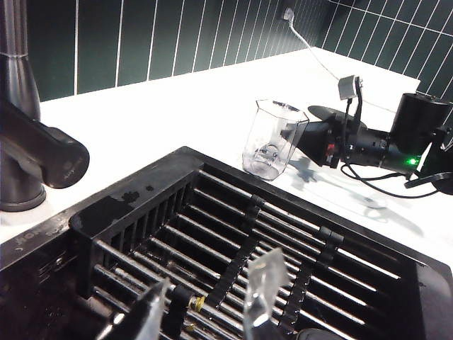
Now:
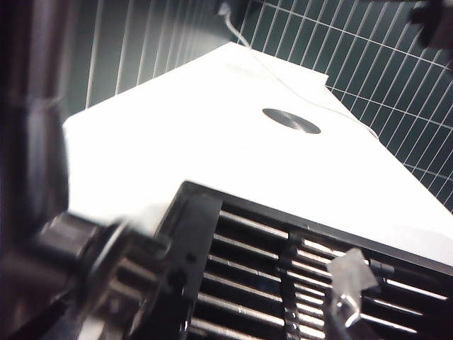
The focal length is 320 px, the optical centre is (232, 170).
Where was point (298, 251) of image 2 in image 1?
[260, 210]
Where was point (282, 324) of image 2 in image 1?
[228, 261]
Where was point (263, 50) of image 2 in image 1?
[348, 55]
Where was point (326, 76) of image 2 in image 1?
[418, 82]
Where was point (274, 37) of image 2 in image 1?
[360, 41]
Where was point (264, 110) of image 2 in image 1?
[310, 107]
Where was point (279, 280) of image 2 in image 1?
[245, 234]
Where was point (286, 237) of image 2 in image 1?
[249, 197]
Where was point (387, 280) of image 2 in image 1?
[338, 249]
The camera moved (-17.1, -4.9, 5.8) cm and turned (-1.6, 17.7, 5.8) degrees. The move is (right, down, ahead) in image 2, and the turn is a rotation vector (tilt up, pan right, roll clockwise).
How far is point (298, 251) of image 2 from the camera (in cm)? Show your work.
In image 1: (260, 210)
Lens distortion: small
With the camera's turn undone = (260, 210) rotated by (1.6, -17.7, -5.8) degrees = (164, 204)
Disparity in x = 164 − 298 = -134 px
Pixels from centre = 164 − 232 = -68 px
Depth = (focal length × move right − pixels from centre × move ahead) / disparity = (320 × (-17.1) − (-68) × 5.8) / (-134) = (-5472 − (-394.4)) / (-134) = -5077.6 / (-134) = 37.9 cm
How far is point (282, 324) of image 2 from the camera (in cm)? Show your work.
In image 1: (228, 261)
Lens distortion: small
With the camera's turn undone = (228, 261) rotated by (1.6, -17.7, -5.8) degrees = (136, 261)
Disparity in x = 136 − 282 = -146 px
Pixels from centre = 136 − 232 = -96 px
Depth = (focal length × move right − pixels from centre × move ahead) / disparity = (320 × (-17.1) − (-96) × 5.8) / (-146) = (-5472 − (-556.8)) / (-146) = -4915.2 / (-146) = 33.7 cm
